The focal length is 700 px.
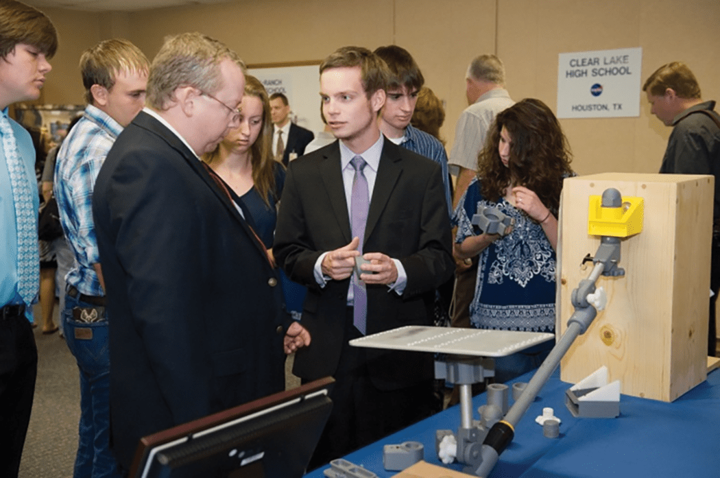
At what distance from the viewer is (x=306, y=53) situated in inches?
287

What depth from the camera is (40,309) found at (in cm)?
669

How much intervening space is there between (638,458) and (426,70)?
18.1 feet

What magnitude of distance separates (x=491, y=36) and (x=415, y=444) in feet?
17.5

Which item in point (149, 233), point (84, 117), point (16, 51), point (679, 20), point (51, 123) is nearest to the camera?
point (149, 233)

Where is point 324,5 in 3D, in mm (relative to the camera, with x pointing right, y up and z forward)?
(-358, 2370, 7074)

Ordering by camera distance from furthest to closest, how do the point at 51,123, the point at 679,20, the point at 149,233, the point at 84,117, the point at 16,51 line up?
the point at 51,123
the point at 679,20
the point at 84,117
the point at 16,51
the point at 149,233

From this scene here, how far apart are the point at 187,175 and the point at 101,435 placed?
1.17m

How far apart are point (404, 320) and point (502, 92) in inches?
97.2

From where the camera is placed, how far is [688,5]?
517cm

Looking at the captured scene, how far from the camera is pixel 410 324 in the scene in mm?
2143

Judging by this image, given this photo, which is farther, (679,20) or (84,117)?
(679,20)

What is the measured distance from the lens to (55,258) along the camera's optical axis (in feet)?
18.3

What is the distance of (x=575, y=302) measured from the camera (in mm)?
1390

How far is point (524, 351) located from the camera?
7.22ft

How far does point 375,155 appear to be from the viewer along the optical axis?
2.22 meters

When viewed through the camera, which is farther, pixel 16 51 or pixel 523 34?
pixel 523 34

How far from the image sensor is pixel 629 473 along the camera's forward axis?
1.32 meters

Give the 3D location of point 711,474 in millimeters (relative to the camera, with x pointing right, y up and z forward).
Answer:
(664, -445, 1319)

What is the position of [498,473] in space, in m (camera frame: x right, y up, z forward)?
(0.26, -0.45, 1.33)

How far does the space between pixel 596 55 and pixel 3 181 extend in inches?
191

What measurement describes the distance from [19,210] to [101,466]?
860 mm

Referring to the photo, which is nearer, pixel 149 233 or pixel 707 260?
pixel 149 233
